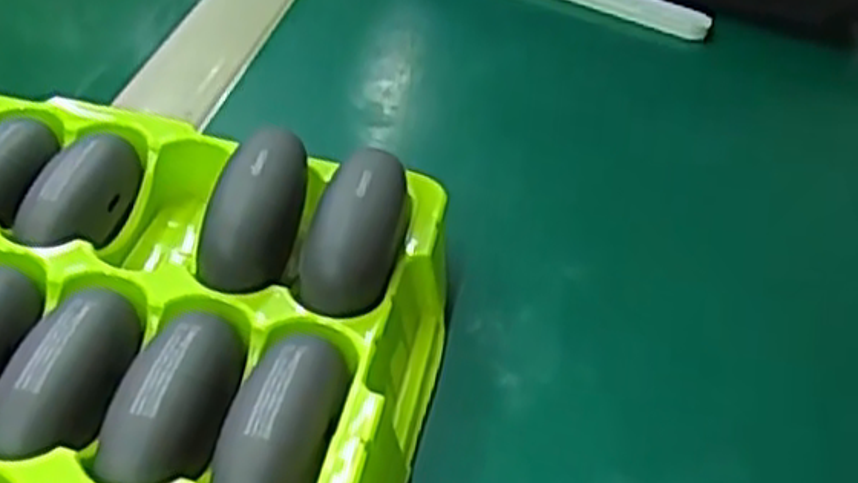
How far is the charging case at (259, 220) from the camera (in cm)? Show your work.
Endpoints: (279, 128), (231, 293)
Real size ≈ 5.3 cm
Size in pixels = sqrt((279 - 231)^2 + (293 - 128)^2) = 172 px
Focal length ≈ 1060 px
Distance = focal length * real size / size in pixels = 1060 * 5.3 / 172 = 32.7 cm
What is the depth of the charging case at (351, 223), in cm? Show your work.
Endpoints: (384, 151), (326, 315)
Real size ≈ 5.3 cm
Size in pixels = sqrt((384 - 326)^2 + (315 - 151)^2) = 174 px
Distance = focal length * real size / size in pixels = 1060 * 5.3 / 174 = 32.3 cm
